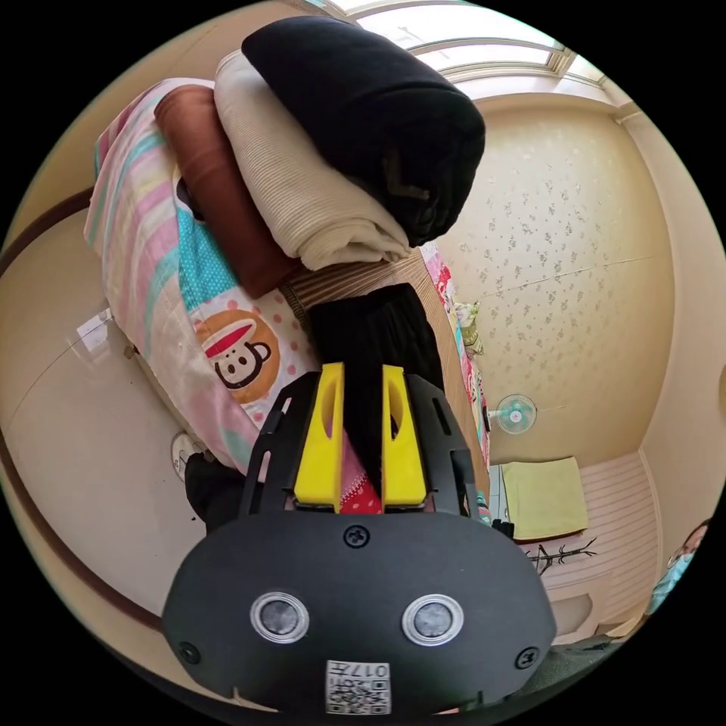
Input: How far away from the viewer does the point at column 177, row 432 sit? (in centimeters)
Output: ~58.4 centimeters
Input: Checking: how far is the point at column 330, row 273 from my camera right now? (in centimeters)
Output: ~31.4 centimeters
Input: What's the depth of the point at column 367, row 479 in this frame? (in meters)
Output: ~0.282 meters
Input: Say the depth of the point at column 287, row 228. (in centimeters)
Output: ~12.4 centimeters
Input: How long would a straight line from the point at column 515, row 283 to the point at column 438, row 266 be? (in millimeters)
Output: ~850 millimeters
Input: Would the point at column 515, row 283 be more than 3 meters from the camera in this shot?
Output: no
